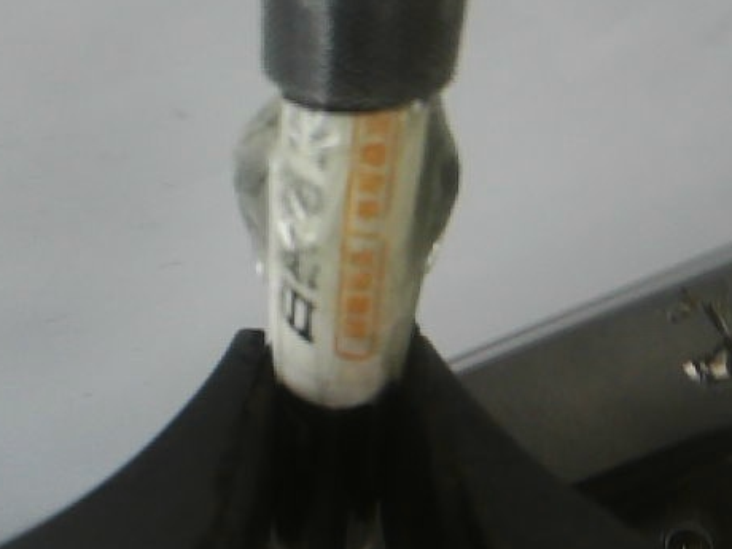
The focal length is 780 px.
Depth ordering question: the spot at pixel 513,147 in front of the spot at pixel 307,241 relative to the camera? Return JSON. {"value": false}
Depth ordering question: the spot at pixel 573,21 in front of the spot at pixel 182,293 relative to the camera? Return JSON. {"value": true}
Depth ordering question: the spot at pixel 109,537 in front of the spot at pixel 594,179 relative to the camera? Return JSON. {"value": true}
I'd like the distance from the camera to the spot at pixel 494,304. Give it in m. Return JSON. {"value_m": 0.378}
If you stretched a string from the spot at pixel 513,147 straight to the spot at pixel 182,293, how long would it be (m)? Return JSON. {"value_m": 0.137}
Between the spot at pixel 573,21 and the spot at pixel 307,241, how far is it (m)? Return JSON. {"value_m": 0.193}
What is the direct line distance between the spot at pixel 594,179 and the spot at pixel 494,304 (m)? Return JSON. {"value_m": 0.084}
